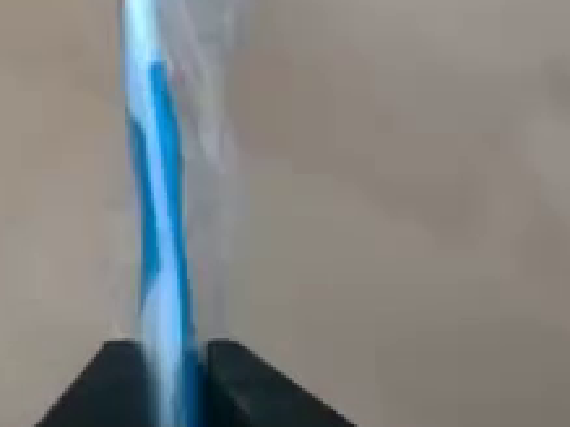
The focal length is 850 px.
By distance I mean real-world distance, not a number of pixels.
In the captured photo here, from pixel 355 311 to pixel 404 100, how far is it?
52 millimetres

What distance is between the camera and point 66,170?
17.3 cm

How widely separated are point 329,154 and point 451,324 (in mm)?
43

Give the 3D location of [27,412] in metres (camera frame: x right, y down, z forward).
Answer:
(-0.045, 0.035, 0.140)

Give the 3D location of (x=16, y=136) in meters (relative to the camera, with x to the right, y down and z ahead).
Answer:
(-0.059, -0.017, 0.179)

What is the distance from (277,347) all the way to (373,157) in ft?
0.154

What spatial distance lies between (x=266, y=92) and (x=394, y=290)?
0.055 meters

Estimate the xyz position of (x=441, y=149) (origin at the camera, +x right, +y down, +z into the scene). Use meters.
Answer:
(0.029, -0.012, 0.177)

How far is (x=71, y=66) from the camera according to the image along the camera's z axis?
0.192 meters

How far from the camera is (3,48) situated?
0.197 m

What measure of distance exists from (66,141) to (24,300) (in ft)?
0.133

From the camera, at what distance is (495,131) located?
18.0 cm

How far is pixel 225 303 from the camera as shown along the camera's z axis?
0.507 ft

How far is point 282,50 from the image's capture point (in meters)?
0.195

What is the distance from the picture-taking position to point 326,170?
0.173 metres

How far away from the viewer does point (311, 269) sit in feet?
0.523

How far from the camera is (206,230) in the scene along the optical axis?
0.537 feet
